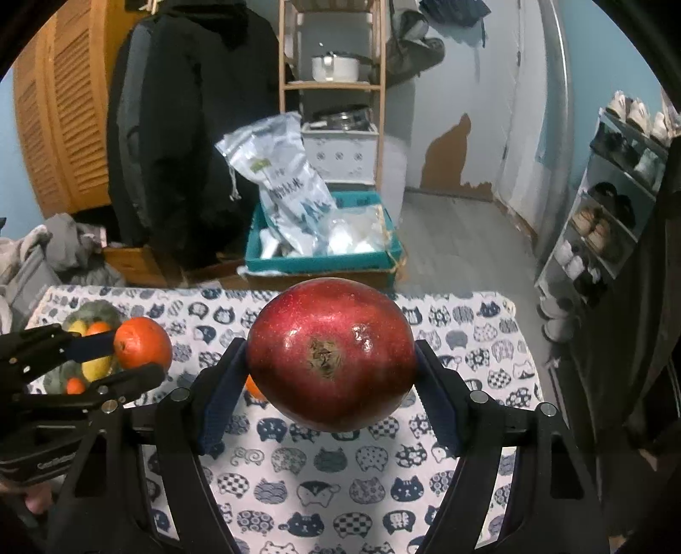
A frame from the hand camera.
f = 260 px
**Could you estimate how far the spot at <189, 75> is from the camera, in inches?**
16.7 inches.

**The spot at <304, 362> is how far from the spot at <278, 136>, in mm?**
615 millimetres.

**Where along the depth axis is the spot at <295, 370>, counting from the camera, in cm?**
8.7 centimetres.

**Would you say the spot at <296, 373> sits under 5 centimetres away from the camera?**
No.

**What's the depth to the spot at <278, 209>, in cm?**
59.8 centimetres.

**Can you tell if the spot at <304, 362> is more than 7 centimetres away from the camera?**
Yes.

